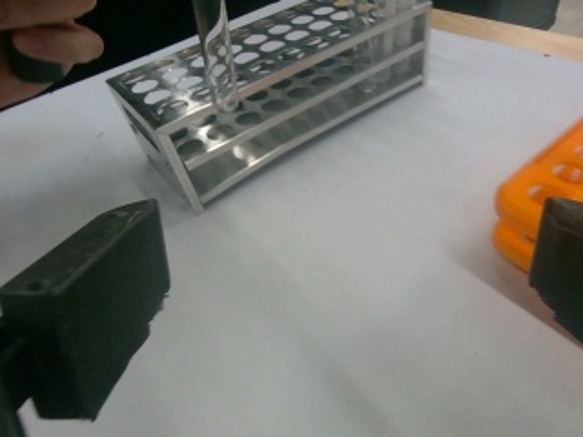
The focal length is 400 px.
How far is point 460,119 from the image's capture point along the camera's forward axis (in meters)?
0.32

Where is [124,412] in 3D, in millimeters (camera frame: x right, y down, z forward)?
(-81, 95, 198)

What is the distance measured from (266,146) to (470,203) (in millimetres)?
150

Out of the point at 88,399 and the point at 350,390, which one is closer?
the point at 88,399

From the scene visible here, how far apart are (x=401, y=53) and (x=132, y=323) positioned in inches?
12.61

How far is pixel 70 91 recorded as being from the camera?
1.582 feet

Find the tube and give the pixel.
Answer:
(212,55)

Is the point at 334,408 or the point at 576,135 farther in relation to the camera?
the point at 576,135

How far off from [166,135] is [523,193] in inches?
7.95

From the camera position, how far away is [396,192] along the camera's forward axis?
0.27m

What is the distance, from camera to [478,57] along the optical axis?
383 mm

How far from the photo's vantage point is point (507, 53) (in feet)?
1.25

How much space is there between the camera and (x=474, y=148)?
289mm

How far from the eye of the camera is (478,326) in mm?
193

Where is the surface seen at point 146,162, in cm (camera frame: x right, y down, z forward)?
(-12.3, -4.8, 34.8)

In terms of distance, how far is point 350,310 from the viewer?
0.701 feet

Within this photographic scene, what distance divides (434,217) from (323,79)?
141 millimetres

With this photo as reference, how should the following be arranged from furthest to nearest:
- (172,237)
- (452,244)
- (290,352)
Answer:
1. (172,237)
2. (452,244)
3. (290,352)
